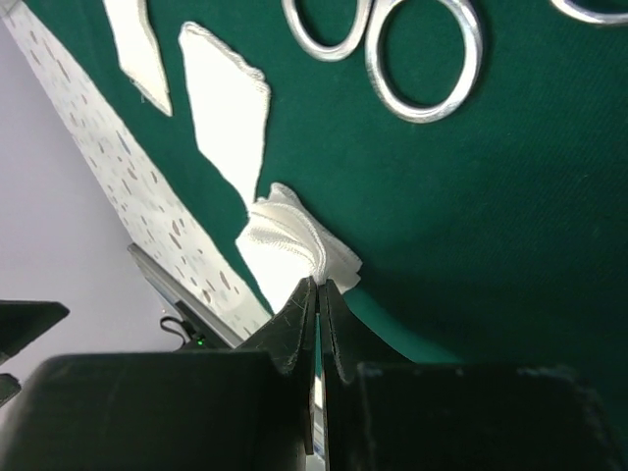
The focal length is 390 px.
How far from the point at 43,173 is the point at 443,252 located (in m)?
0.62

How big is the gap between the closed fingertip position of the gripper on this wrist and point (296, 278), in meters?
0.009

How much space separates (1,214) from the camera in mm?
527

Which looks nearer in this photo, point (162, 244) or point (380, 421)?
point (380, 421)

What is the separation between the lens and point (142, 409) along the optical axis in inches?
1.22

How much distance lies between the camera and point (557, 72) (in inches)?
2.51

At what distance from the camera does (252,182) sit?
0.17 m

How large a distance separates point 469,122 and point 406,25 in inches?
0.93

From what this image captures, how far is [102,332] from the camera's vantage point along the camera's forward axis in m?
0.67

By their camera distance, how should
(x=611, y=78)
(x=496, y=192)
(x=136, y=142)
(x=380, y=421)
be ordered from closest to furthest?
(x=380, y=421), (x=611, y=78), (x=496, y=192), (x=136, y=142)

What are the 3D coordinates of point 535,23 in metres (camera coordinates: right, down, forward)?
(0.035, -0.036, 0.063)

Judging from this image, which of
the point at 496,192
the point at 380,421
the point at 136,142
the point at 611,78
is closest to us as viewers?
the point at 380,421

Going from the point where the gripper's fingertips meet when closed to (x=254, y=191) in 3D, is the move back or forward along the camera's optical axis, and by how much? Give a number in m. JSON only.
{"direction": "forward", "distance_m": 0.021}

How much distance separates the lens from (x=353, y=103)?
0.333 ft

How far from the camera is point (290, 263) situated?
149 millimetres

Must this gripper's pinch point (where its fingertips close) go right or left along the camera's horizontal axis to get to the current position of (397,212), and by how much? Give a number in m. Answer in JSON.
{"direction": "right", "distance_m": 0.023}

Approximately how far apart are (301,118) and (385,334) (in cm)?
8.8

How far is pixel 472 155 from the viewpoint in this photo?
8.4 centimetres

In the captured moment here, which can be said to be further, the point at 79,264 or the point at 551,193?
the point at 79,264

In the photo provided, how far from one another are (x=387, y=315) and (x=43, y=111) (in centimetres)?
59.0

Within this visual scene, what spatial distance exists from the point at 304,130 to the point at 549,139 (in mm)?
73

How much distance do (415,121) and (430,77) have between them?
10 millimetres

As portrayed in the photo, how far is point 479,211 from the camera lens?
0.09 m

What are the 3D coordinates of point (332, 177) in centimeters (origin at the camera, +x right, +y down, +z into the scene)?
(0.3, -2.1, 12.5)

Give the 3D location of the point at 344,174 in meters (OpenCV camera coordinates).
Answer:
(0.007, -0.021, 0.120)

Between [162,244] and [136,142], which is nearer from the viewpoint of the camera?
[136,142]

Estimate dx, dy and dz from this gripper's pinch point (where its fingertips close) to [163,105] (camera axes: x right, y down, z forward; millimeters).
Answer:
(-81, -89, 51)
